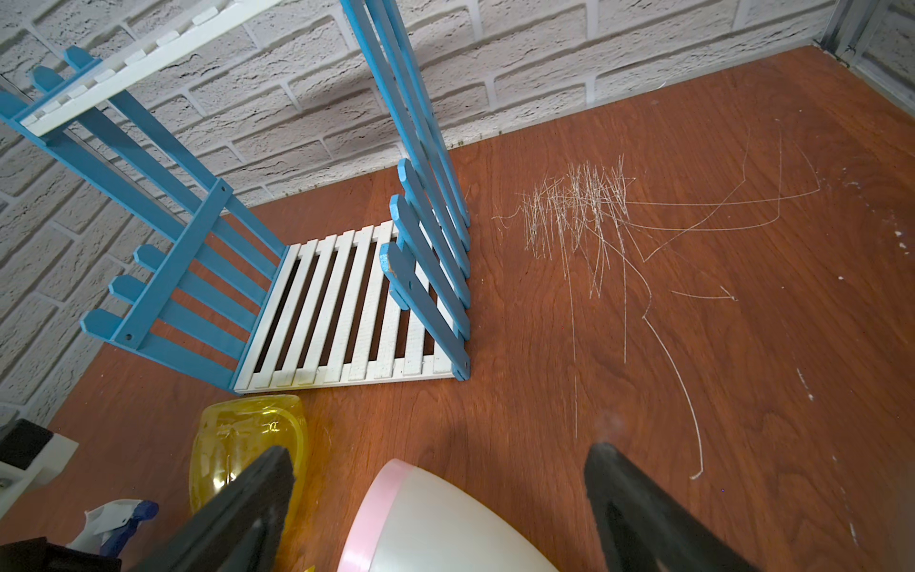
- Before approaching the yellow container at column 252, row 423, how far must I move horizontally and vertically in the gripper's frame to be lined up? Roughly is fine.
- 171 mm to the left / 148 mm down
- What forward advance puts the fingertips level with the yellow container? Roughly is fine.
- approximately 140 mm
